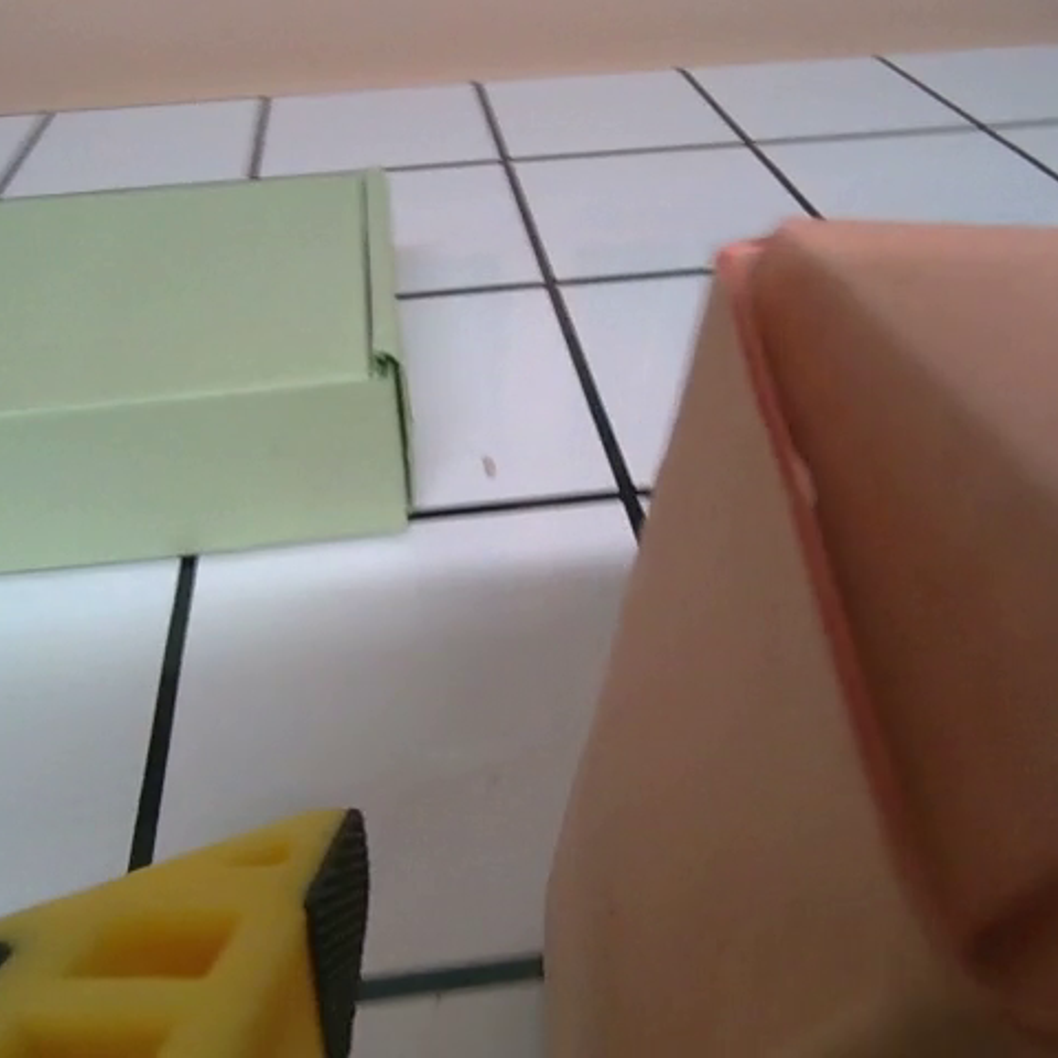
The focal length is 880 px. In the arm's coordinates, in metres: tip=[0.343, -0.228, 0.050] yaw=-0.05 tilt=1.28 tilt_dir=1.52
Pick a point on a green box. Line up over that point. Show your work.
Green box: at (73, 380)
Going straight down, the gripper lands at: (491, 1003)
Offset right in the image ≈ -0.080 m
Offset up in the image ≈ 0.099 m
Image right, in the arm's axes = (cos(yaw), sin(yaw)) = (cos(-0.05), sin(-0.05)) = (0.999, -0.050)
Image up, in the arm's axes = (-sin(yaw), cos(yaw)) = (0.050, 0.999)
Move = offset right · image right + offset up · image up = -0.080 · (0.999, -0.050) + 0.099 · (0.050, 0.999) = (-0.075, 0.103) m
New position = tip + move = (0.343, -0.228) + (-0.075, 0.103) = (0.268, -0.125) m
Length of the move = √((-0.075)² + 0.103²) = 0.127 m
Already lined up (within 0.02 m)? 0.127 ≥ 0.02, so no
